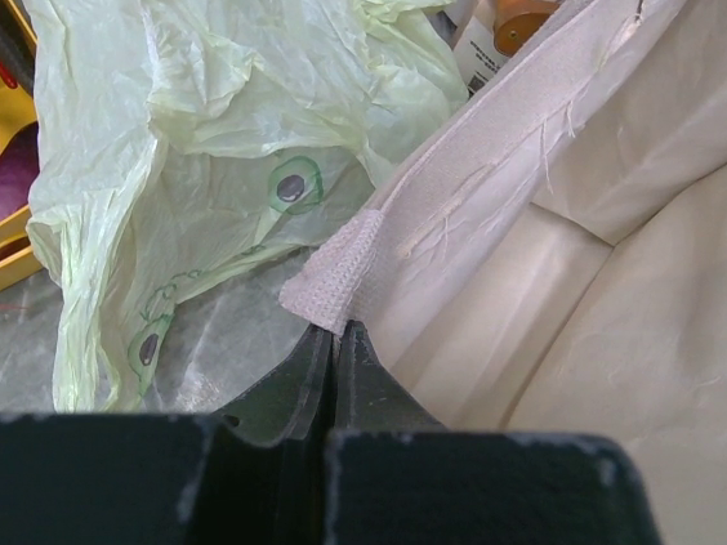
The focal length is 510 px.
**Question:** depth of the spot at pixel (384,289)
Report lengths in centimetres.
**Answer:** The depth is 16.4 cm.

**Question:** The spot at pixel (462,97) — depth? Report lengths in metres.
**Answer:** The spot at pixel (462,97) sits about 0.384 m away.

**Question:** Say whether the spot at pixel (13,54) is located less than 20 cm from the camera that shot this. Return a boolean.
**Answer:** False

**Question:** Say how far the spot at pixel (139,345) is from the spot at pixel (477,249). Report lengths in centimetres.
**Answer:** Somewhere around 23.6 cm.

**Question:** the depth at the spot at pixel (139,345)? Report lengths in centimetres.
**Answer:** Depth: 32.8 cm.

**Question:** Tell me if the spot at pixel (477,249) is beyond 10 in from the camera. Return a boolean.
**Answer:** False

